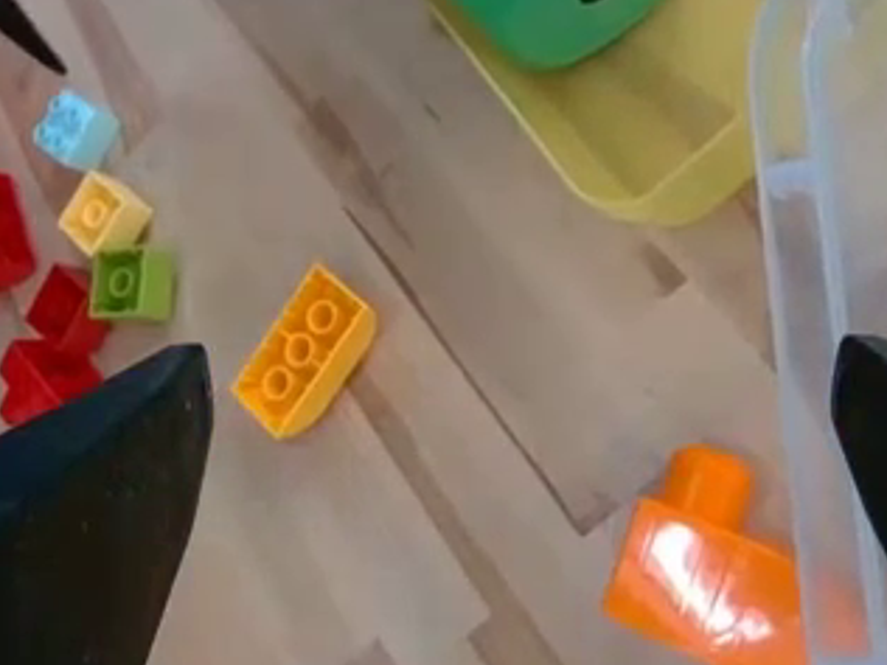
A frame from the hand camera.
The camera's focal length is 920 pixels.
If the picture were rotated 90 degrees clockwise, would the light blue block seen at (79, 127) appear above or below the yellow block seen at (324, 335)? above
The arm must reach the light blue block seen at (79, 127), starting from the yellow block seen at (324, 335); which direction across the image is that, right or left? left
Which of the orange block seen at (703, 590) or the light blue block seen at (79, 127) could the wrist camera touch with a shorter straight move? the orange block
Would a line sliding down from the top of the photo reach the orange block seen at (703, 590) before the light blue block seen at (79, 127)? no
